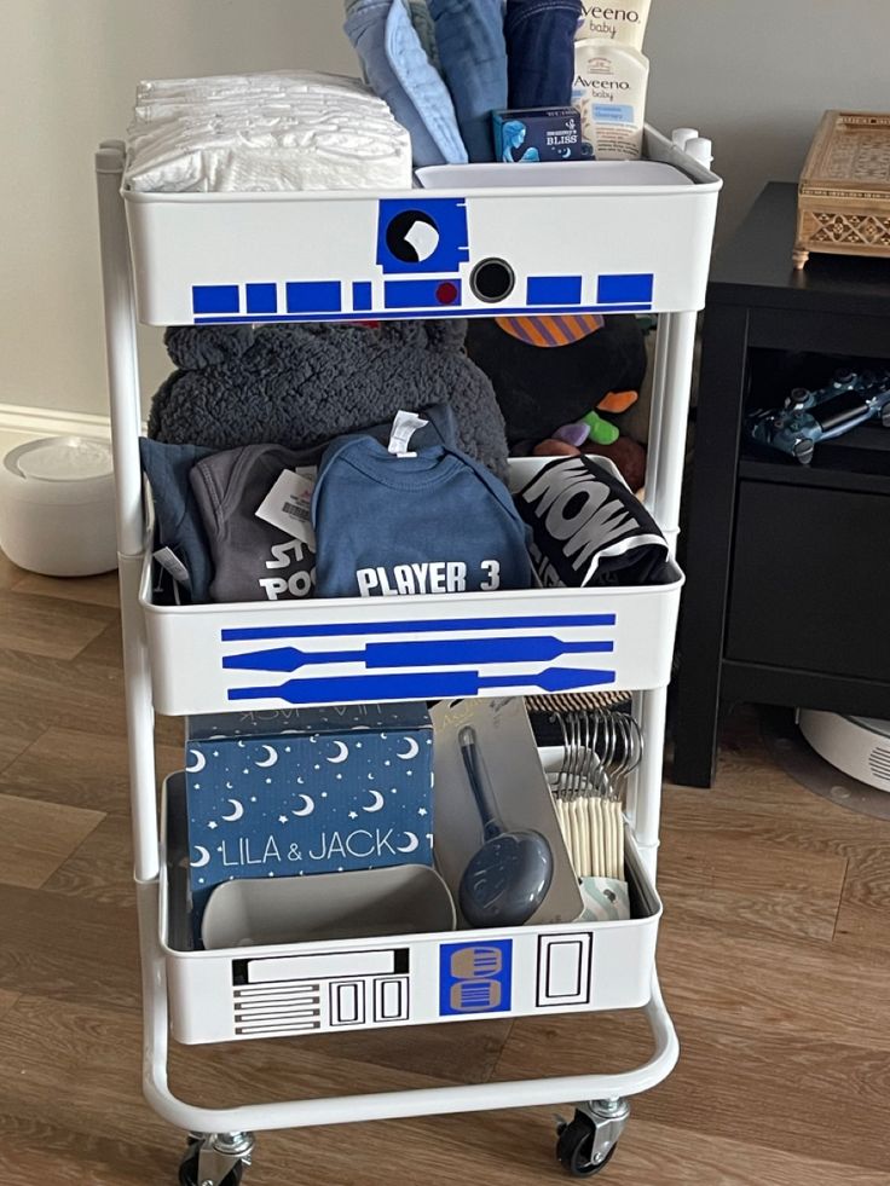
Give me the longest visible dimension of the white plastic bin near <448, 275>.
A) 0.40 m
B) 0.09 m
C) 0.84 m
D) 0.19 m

A) 0.40 m

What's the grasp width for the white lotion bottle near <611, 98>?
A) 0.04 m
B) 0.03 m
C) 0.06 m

C) 0.06 m

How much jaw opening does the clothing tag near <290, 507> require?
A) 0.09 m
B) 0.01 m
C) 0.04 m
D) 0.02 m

C) 0.04 m

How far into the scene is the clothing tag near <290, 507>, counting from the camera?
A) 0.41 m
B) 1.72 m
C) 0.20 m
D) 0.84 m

B) 1.72 m

